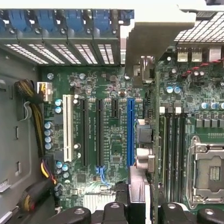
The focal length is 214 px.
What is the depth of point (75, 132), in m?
0.282
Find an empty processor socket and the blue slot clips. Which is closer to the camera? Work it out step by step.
Empty processor socket: at (214, 171), depth ≈ 28.9 cm
Blue slot clips: at (39, 19), depth ≈ 15.5 cm
Compare the depths: 15.5 < 28.9
Answer: blue slot clips
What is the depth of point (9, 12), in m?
0.154
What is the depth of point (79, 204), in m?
0.292
